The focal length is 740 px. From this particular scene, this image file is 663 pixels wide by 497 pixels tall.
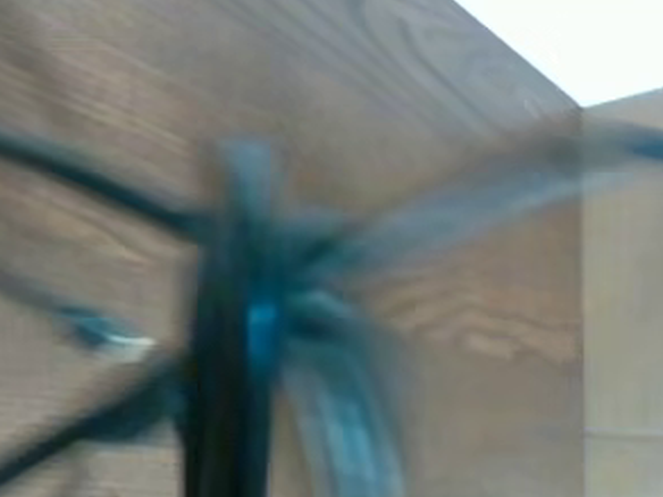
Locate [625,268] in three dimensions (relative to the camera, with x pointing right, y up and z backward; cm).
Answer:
(34.6, -2.6, -95.6)

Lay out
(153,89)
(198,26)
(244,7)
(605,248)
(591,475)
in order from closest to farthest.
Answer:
(153,89), (198,26), (244,7), (591,475), (605,248)

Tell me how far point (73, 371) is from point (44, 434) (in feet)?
0.13

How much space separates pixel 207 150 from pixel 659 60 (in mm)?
643

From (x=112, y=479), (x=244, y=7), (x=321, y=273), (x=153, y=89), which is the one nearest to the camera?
(x=112, y=479)

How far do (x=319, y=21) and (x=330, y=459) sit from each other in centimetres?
34.9

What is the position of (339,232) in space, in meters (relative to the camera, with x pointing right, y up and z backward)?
(0.004, 0.012, -0.602)

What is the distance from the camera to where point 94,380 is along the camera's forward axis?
1.327 ft

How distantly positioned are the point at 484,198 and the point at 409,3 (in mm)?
210

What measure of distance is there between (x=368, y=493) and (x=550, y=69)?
0.58m

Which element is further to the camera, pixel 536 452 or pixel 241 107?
pixel 536 452

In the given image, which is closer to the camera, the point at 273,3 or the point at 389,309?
the point at 273,3

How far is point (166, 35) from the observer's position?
19.06 inches

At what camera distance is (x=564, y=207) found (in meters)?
0.96

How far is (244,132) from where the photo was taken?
529 millimetres

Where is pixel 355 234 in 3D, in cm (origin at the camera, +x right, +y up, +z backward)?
(1.7, 1.1, -61.8)

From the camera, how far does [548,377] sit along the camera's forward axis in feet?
2.84

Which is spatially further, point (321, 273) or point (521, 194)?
point (521, 194)

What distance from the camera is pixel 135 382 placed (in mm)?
428

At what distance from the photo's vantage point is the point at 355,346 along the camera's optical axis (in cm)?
60.5

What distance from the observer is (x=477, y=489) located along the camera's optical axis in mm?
720

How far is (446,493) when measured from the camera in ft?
2.22

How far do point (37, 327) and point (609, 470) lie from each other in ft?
2.43
